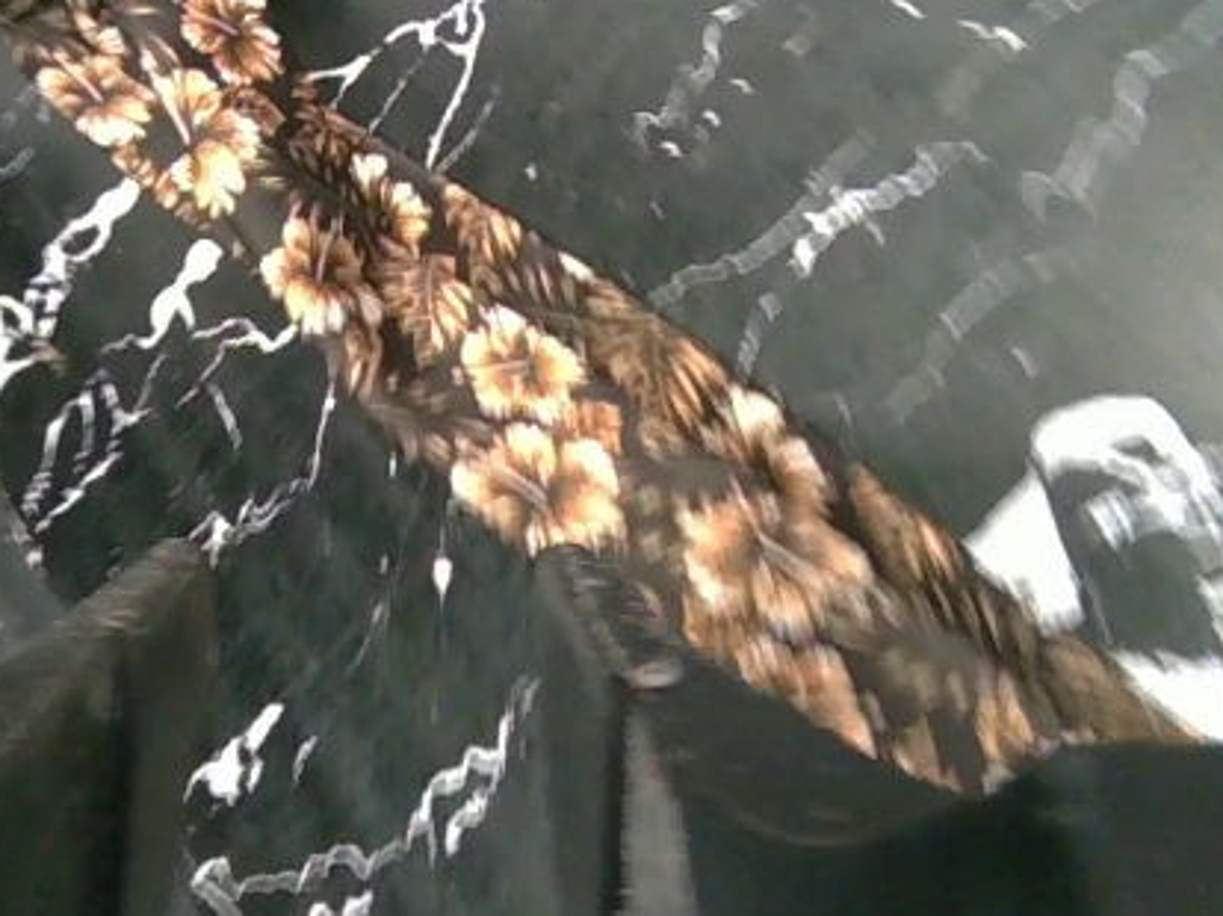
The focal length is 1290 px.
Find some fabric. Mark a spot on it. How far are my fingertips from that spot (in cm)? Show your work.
Where the fingertips would meet: at (365, 570), depth ≈ 14.9 cm
Fabric: at (610, 450), depth ≈ 22.9 cm
Forward = object depth − fingertip depth = 22.9 − 14.9 = 8.0 cm
Right of the fingertips ≈ 3.9 cm
Down from the fingertips ≈ -1.2 cm
Straight-line distance = √(forward² + right² + down²) = √(8.0² + 3.9² + (-1.2)²) = 9.0 cm
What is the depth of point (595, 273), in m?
0.244
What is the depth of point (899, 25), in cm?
21.6
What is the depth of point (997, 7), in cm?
20.7
